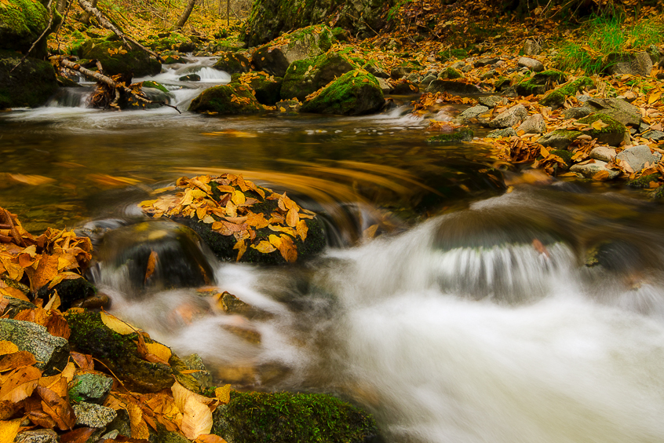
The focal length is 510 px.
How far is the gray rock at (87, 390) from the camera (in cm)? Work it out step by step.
Opposite edges: (68, 388), (111, 388)
True size ≈ 14.6 cm
Apparent size = 111 − 68 = 43 px
Distance from the camera = focal length × true size ÷ apparent size = 510 × 14.6 ÷ 43 = 173.2 cm
